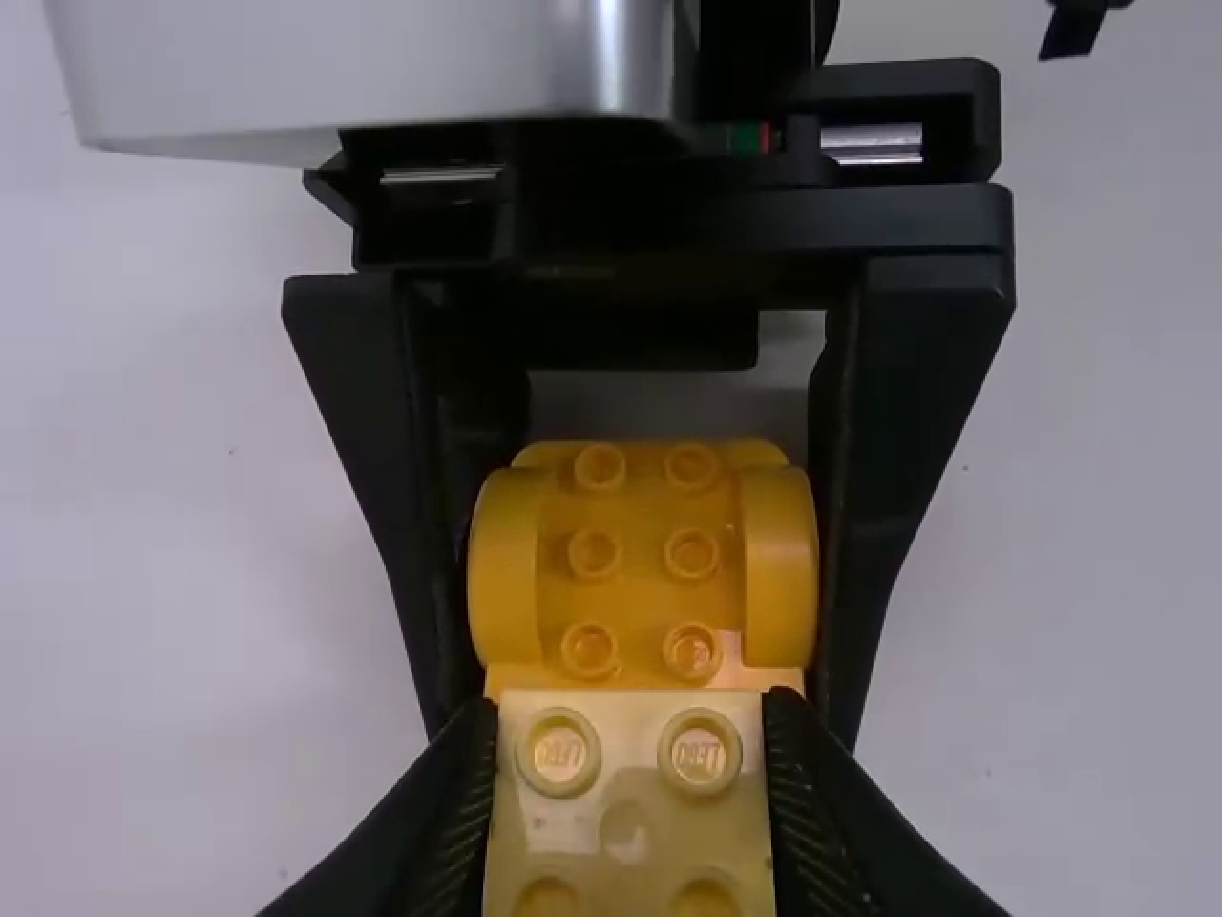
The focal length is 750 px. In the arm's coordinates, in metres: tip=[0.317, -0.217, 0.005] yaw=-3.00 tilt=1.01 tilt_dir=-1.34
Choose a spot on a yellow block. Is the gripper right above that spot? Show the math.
Yellow block: at (631, 803)
Where the gripper would land: (631, 736)
Offset right in the picture ≈ 0.000 m
Offset up in the picture ≈ -0.008 m
Picture right, in the arm's axes = (cos(yaw), sin(yaw)) = (cos(-3.00), sin(-3.00)) = (-0.990, -0.141)
Picture up, in the arm's axes = (-sin(yaw), cos(yaw)) = (0.141, -0.990)
Move = offset right × picture right + offset up × picture up = 0.000 × (-0.990, -0.141) + (-0.008) × (0.141, -0.990) = (-0.001, 0.008) m
New position = tip + move = (0.317, -0.217) + (-0.001, 0.008) = (0.316, -0.209) m
Distance to move = √((-0.001)² + 0.008²) = 0.008 m
Lined up (within 0.02 m)? 0.008 < 0.02, so yes
